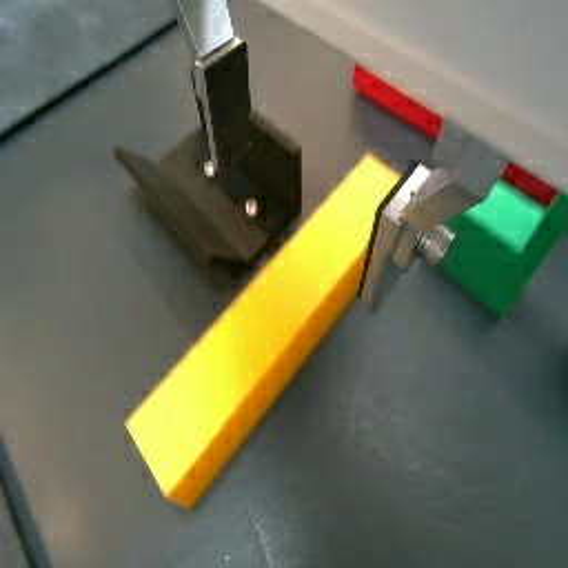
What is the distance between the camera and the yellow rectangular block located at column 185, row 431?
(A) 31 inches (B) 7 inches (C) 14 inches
B
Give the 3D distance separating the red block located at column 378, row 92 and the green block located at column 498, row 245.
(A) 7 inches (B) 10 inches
A
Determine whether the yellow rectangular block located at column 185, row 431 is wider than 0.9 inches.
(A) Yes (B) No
A
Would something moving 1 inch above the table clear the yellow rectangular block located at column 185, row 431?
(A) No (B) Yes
A
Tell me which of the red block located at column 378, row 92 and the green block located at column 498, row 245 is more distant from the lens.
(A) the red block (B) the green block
A
